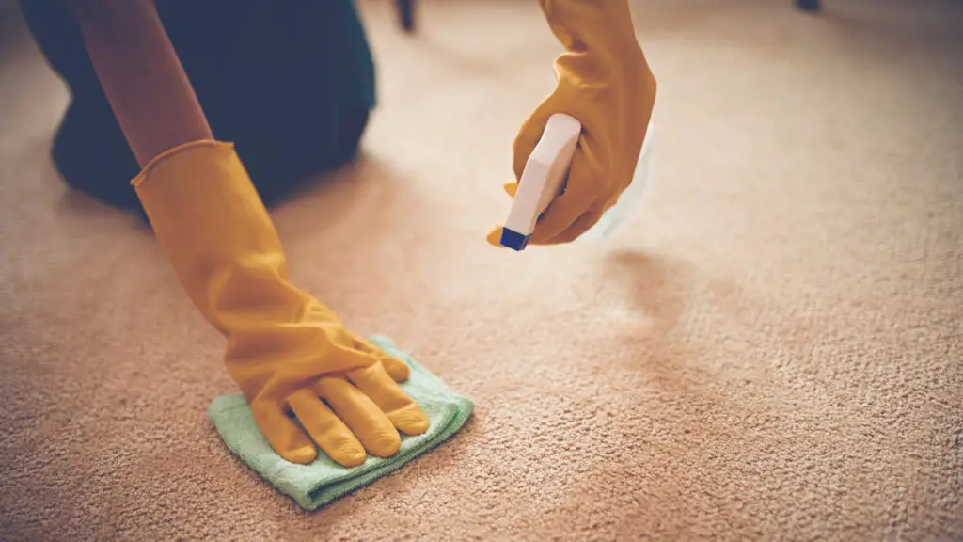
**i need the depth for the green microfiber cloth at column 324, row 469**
Around 58.6 centimetres

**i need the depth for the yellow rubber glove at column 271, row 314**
Around 63.4 centimetres

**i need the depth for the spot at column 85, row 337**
Around 73.7 centimetres

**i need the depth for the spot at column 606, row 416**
Around 62.8 centimetres

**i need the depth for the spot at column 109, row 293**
Around 78.8 centimetres

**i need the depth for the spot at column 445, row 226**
Around 85.5 centimetres

